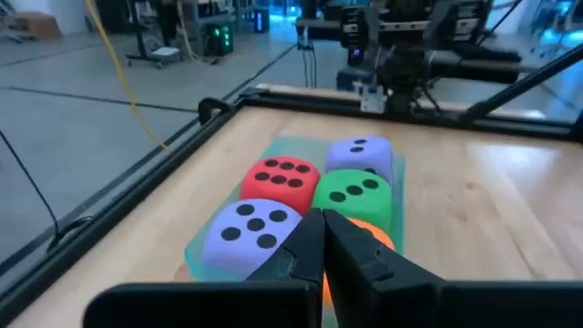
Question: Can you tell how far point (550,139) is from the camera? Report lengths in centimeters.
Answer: 60.7

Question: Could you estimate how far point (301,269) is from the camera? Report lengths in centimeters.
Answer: 6.3

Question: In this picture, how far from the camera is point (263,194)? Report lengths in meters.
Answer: 0.311

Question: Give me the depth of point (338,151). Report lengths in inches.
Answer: 14.7

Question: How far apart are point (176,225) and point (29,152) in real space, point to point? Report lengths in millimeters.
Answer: 2461

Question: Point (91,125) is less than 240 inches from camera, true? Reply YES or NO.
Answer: YES

